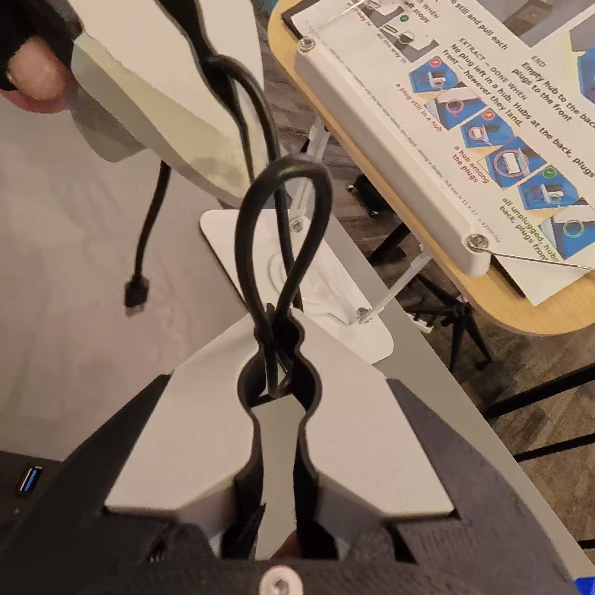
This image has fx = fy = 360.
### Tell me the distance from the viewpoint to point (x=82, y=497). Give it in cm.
5.9 cm

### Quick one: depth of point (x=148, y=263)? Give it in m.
0.319 m

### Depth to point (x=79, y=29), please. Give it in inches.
3.5 in

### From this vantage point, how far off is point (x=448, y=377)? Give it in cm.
44.5 cm

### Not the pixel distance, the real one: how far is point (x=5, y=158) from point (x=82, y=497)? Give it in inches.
14.3 in

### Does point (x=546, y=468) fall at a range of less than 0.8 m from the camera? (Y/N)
N

